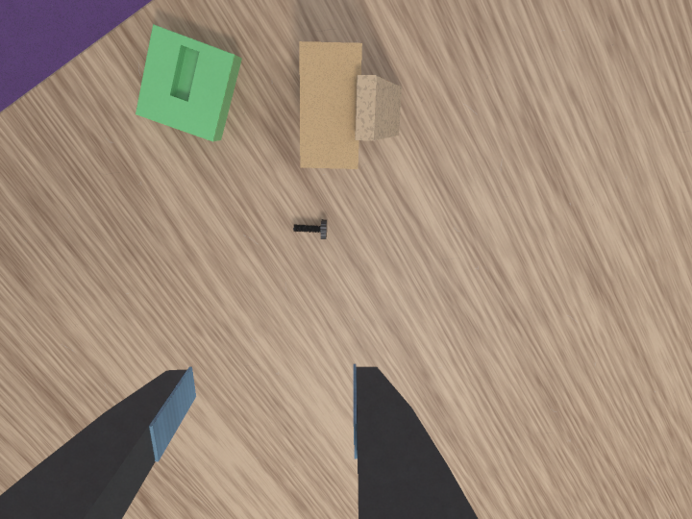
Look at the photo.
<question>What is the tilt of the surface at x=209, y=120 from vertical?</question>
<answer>~90°.</answer>
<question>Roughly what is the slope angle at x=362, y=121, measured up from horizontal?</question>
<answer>~14°.</answer>
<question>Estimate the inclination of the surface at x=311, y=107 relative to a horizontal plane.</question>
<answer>~0°.</answer>
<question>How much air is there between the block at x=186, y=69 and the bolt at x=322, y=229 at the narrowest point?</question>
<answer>~10.3 centimeters.</answer>
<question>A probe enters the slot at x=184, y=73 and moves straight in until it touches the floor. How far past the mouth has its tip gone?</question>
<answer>~1.3 centimeters.</answer>
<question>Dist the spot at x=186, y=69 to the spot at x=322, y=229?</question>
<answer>~18.2 centimeters.</answer>
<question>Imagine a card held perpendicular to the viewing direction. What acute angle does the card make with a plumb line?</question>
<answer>~72°.</answer>
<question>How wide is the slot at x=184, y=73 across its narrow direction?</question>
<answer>~1.6 centimeters.</answer>
